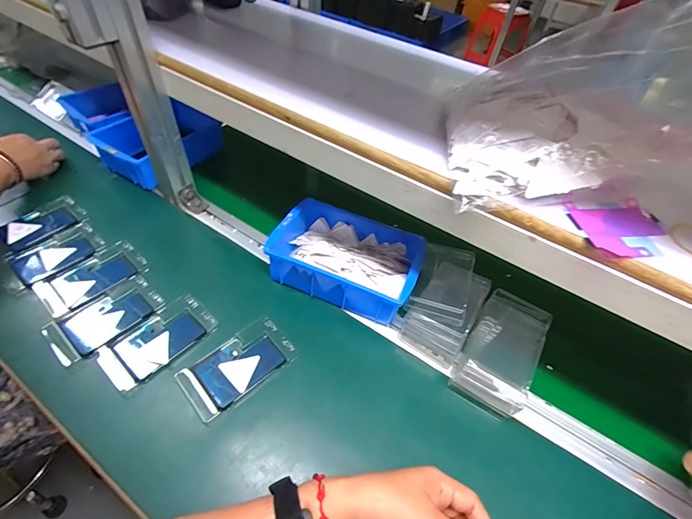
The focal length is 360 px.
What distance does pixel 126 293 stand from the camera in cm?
46.9

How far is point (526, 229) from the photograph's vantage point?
31.0cm

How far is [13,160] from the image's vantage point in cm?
51.6

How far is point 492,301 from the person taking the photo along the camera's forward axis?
1.486 feet

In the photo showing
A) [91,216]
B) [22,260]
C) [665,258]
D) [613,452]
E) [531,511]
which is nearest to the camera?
[665,258]

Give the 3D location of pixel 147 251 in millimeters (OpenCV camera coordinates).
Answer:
(-297, -11, 531)

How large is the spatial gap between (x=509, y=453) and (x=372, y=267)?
0.896 feet

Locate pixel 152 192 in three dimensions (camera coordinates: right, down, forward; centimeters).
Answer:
(-33.1, -11.4, 60.8)

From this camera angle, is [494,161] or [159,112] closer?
[494,161]

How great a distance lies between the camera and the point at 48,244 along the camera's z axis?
1.652 feet

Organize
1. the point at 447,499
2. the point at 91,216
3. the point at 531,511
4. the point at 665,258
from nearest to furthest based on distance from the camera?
the point at 665,258
the point at 447,499
the point at 531,511
the point at 91,216

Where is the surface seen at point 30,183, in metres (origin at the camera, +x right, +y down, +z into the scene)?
(-0.505, -0.121, 0.569)

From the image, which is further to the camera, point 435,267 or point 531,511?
point 435,267

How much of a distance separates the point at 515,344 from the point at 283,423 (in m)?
0.29

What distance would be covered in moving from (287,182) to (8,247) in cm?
63.5

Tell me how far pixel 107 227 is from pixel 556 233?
58.9cm

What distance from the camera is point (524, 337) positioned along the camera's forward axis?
43.9 centimetres

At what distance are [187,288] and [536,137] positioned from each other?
0.52 meters

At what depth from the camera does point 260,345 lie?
0.44 metres

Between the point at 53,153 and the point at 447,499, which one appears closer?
the point at 447,499

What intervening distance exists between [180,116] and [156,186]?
0.13 m

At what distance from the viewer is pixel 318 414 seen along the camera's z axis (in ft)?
1.30

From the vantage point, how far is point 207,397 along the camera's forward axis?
392 mm
